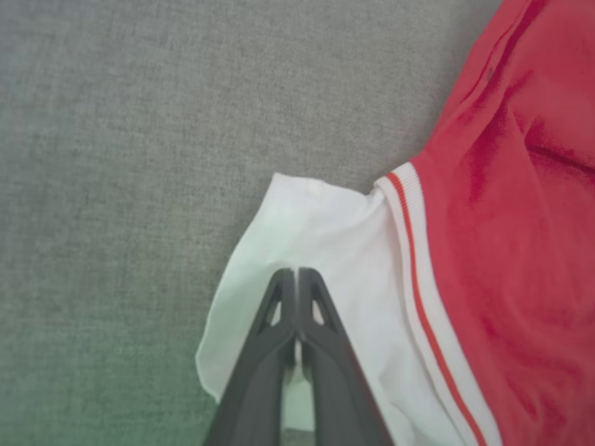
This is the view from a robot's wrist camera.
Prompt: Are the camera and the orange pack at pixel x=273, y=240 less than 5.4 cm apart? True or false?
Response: not in frame

